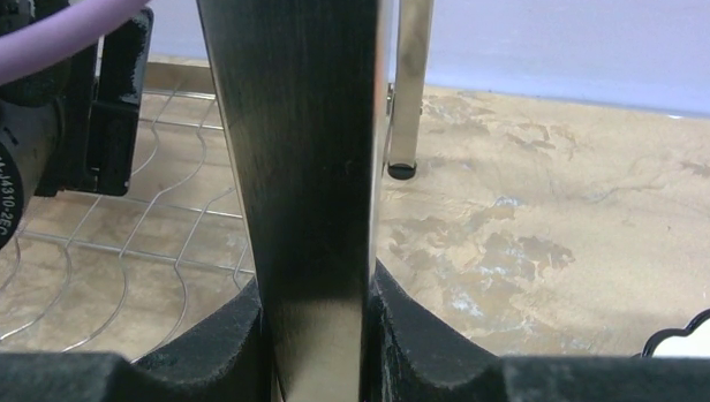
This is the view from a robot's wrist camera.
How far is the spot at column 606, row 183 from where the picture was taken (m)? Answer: From the lens, the spot at column 606, row 183 is about 0.402 m away.
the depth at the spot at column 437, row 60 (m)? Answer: The spot at column 437, row 60 lies at roughly 0.510 m from the camera.
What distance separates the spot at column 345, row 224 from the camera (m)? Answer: Measured from the camera, the spot at column 345, row 224 is 0.072 m away.
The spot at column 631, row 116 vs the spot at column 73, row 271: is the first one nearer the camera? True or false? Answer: False.
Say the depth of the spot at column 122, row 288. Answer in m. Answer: The estimated depth of the spot at column 122, row 288 from the camera is 0.336 m.
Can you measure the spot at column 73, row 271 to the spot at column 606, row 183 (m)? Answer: The estimated distance from the spot at column 606, row 183 to the spot at column 73, row 271 is 0.409 m.
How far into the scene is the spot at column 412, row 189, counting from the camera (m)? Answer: From the viewpoint of this photo, the spot at column 412, row 189 is 0.401 m away.
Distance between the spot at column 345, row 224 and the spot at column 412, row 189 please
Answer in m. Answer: A straight line from the spot at column 345, row 224 to the spot at column 412, row 189 would be 0.332 m long.
